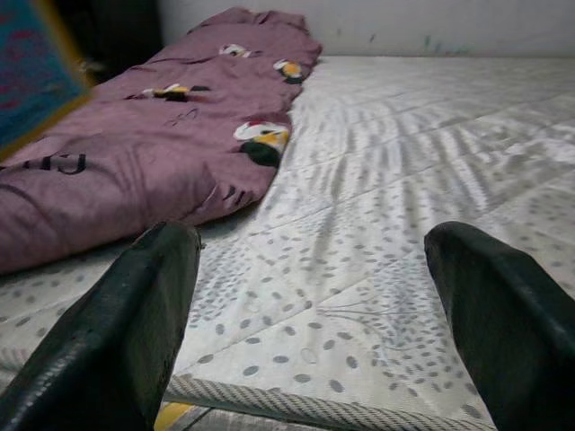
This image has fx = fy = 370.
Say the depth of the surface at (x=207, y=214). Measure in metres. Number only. 0.302
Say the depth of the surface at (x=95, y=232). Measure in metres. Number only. 0.271
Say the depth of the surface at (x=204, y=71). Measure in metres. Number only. 0.865
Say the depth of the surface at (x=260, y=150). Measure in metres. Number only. 0.433
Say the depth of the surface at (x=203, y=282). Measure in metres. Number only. 0.252
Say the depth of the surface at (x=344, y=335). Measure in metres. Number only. 0.210
